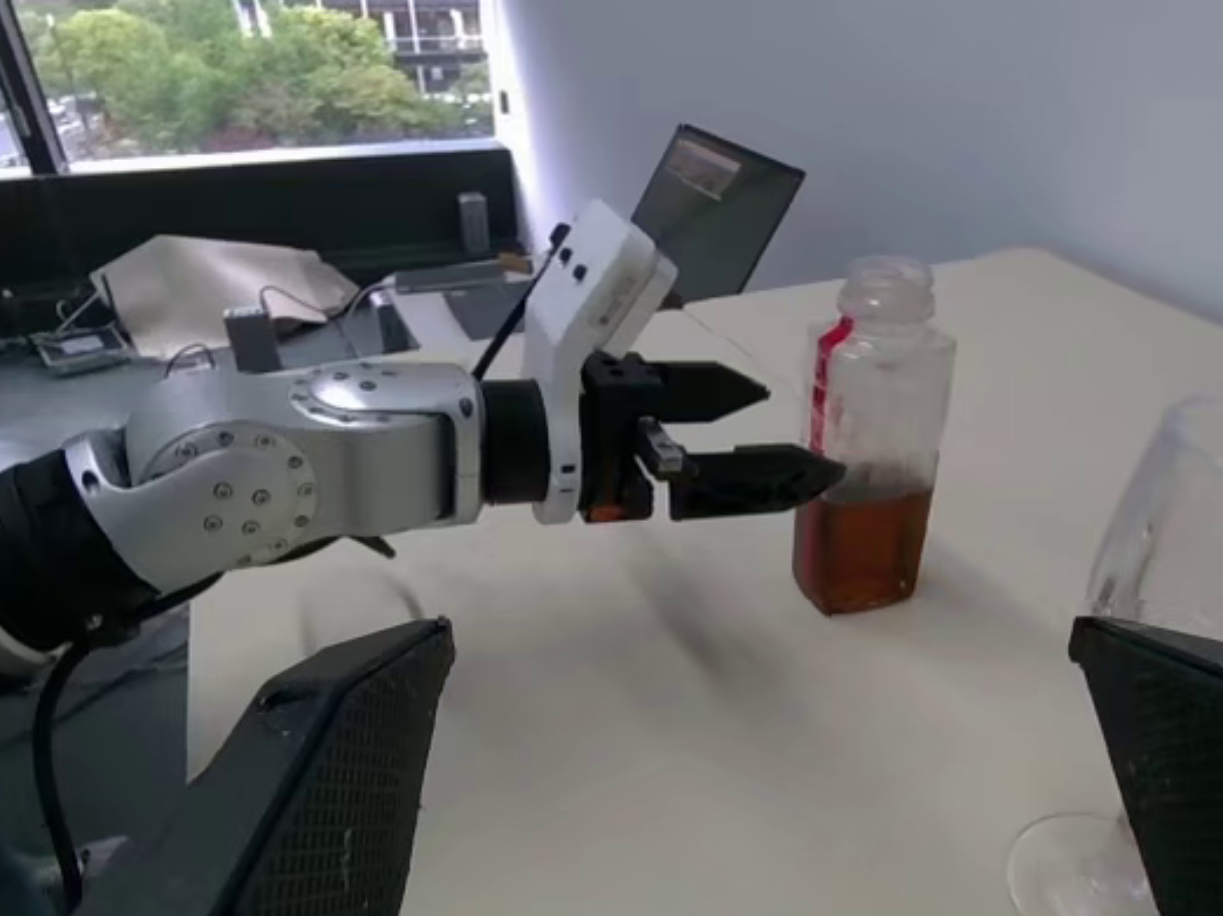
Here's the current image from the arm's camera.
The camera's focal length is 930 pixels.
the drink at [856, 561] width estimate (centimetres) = 5.6
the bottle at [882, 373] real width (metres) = 0.055
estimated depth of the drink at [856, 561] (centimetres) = 41.0
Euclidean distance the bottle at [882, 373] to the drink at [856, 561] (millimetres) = 88
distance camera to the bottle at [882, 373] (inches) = 14.2
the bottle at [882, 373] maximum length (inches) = 6.1
